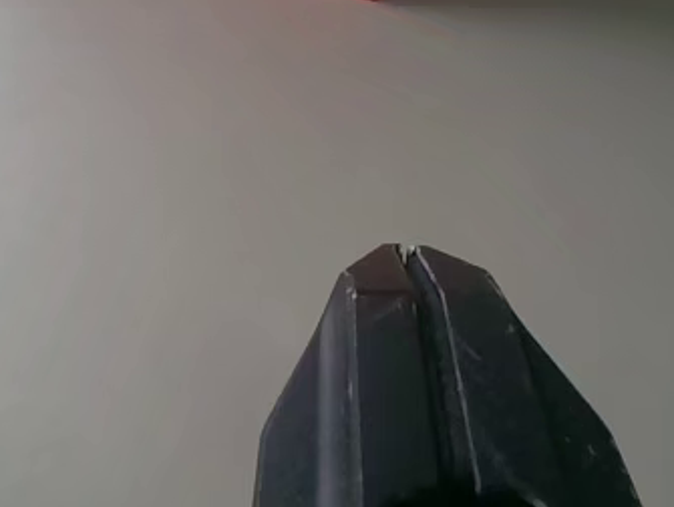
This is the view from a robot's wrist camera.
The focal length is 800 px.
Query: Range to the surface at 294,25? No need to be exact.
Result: 19 centimeters.
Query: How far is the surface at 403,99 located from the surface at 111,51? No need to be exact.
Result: 7 centimeters.
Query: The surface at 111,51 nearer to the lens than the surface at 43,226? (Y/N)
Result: N.
